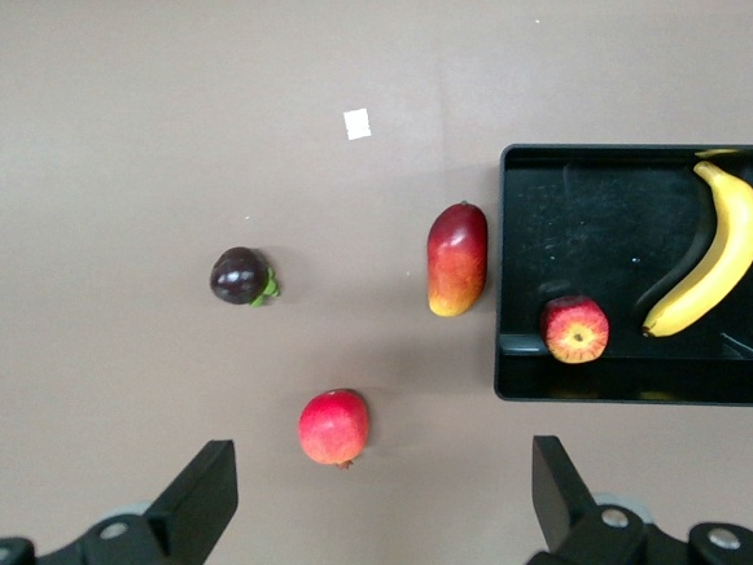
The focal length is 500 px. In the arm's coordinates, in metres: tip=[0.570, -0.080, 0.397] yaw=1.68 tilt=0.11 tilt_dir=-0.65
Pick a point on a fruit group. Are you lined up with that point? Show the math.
Fruit group: pixel (456, 246)
Where the gripper would land: (434, 262)
Offset right in the picture ≈ 0.023 m
Offset up in the picture ≈ 0.017 m
Picture right, in the arm's axes = (cos(yaw), sin(yaw)) = (cos(1.68), sin(1.68)) = (-0.109, 0.994)
Picture up, in the arm's axes = (-sin(yaw), cos(yaw)) = (-0.994, -0.109)
Move = offset right * picture right + offset up * picture up = 0.023 * (-0.109, 0.994) + 0.017 * (-0.994, -0.109) = (-0.019, 0.021) m
Target = tip + move = (0.570, -0.080) + (-0.019, 0.021) = (0.551, -0.059) m
Length of the move = sqrt((-0.019)^2 + 0.021^2) = 0.028 m
Lined up (within 0.02 m)? 0.028 >= 0.02, so no
